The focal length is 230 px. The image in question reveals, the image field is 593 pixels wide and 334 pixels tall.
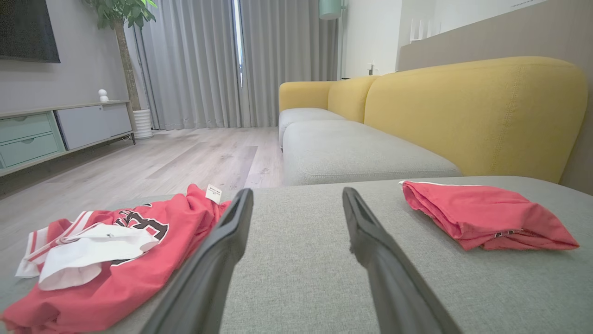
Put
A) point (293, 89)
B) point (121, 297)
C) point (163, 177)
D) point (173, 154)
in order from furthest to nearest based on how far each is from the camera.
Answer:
point (293, 89)
point (173, 154)
point (163, 177)
point (121, 297)

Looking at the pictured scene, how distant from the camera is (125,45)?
2.631 metres

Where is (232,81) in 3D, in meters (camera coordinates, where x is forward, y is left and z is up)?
(3.498, 0.986, 1.476)

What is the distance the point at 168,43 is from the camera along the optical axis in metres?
3.247

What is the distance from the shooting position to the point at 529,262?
0.257 meters

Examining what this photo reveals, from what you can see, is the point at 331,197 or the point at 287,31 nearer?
the point at 331,197

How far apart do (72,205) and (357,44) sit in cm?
298.5

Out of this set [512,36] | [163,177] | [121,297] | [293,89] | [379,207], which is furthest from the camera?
[293,89]

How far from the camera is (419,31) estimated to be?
1.692 meters

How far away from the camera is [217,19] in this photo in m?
3.203

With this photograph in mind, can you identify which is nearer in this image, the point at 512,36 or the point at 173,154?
the point at 512,36

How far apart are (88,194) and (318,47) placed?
3366 millimetres

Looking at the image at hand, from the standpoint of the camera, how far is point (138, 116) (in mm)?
2751

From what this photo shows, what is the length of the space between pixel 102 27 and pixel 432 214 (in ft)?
12.264

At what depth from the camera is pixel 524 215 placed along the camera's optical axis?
0.862ft

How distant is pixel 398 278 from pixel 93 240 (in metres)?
0.340

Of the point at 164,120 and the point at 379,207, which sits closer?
the point at 379,207

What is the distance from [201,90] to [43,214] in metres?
2.819

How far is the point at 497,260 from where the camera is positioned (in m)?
0.259

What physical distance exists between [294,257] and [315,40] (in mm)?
3822

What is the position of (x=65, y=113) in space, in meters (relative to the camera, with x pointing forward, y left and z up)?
(1.702, 1.823, 0.502)

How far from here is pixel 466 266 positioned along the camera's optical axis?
25.5 centimetres

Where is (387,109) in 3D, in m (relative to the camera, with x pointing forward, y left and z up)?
(1.342, -0.542, 0.400)
